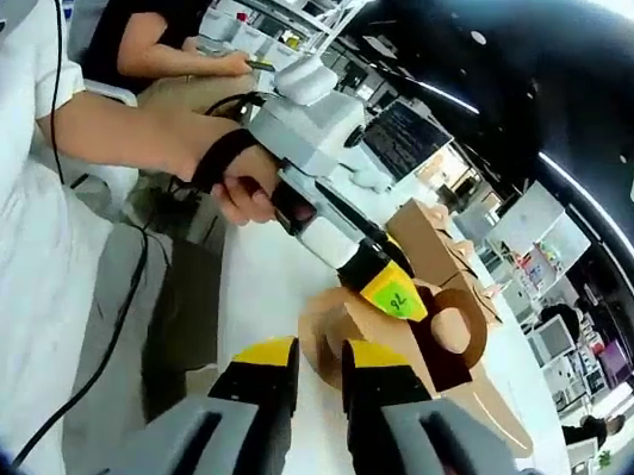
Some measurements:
Query: Give me the depth of the point at column 125, row 99. I need it in m.
Result: 0.36 meters.
Query: As seen in the photo, which lies farther from the camera: the point at column 182, row 311 or the point at column 517, row 245?
Result: The point at column 517, row 245.
Query: How much larger is the depth of the point at column 518, row 224 than that of the point at column 498, row 347? I need it in m.
Result: 3.32 meters.
Query: Which is the closer of the two, the point at column 491, row 202 or the point at column 470, row 42?
Result: The point at column 470, row 42.
Query: How far off is the point at column 125, row 99 from the point at column 470, row 42? I need it in m.
Result: 3.87 meters.
Query: What's the 3D distance the point at column 491, row 202 to the point at column 498, row 347? I need it in m.
Result: 5.02 meters.
Query: How distant is the point at column 517, row 245 from the point at column 182, row 311? I need it in m.
Result: 5.23 meters.
